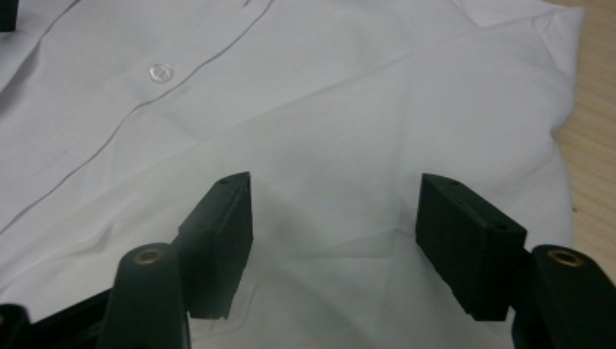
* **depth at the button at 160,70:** 0.170 metres.
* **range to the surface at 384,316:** 0.110 metres.
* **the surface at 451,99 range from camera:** 0.150 metres.
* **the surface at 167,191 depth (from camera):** 0.134 metres.
